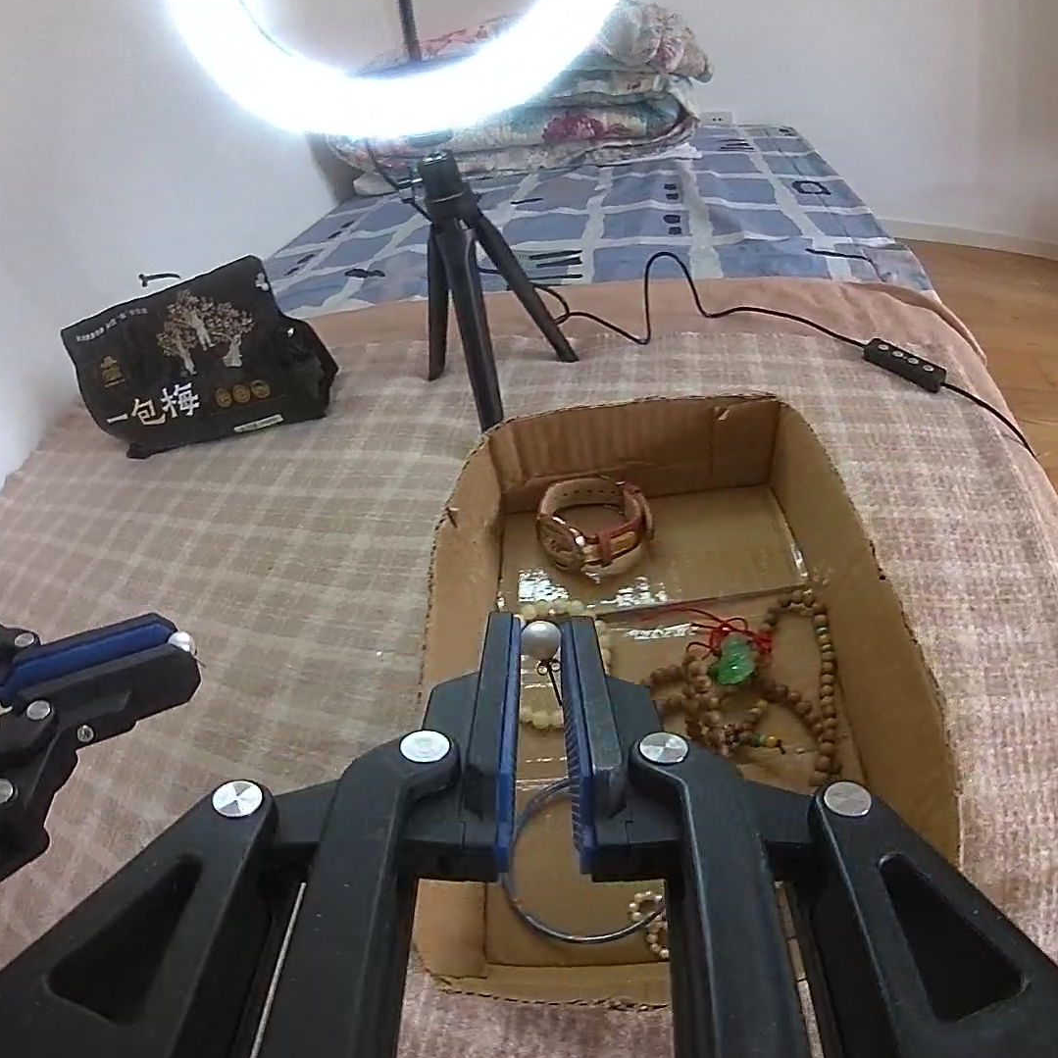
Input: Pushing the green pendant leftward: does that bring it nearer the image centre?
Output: yes
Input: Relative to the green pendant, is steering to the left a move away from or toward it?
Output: away from
